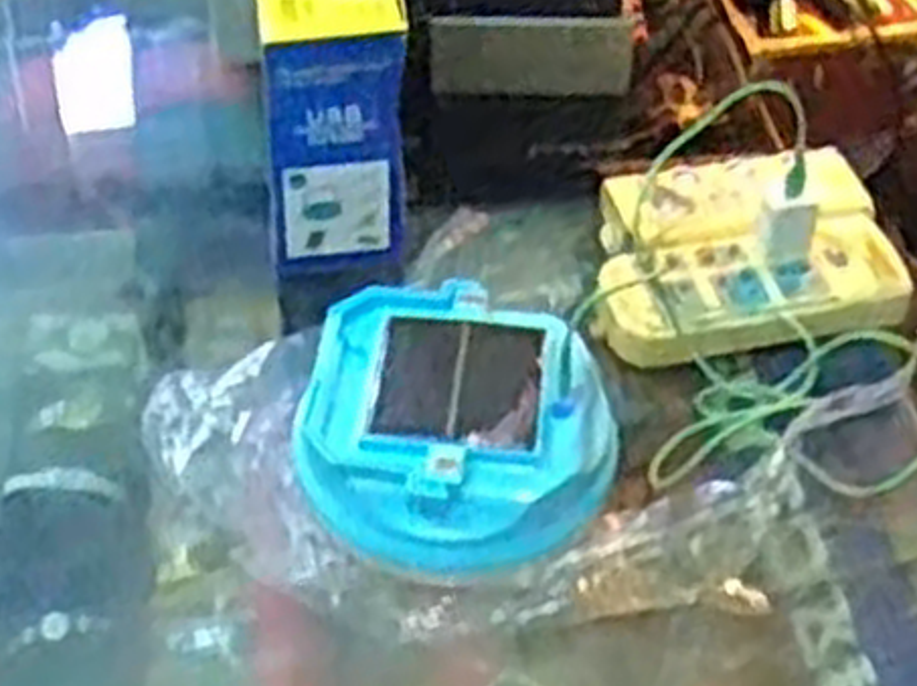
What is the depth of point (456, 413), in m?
0.829
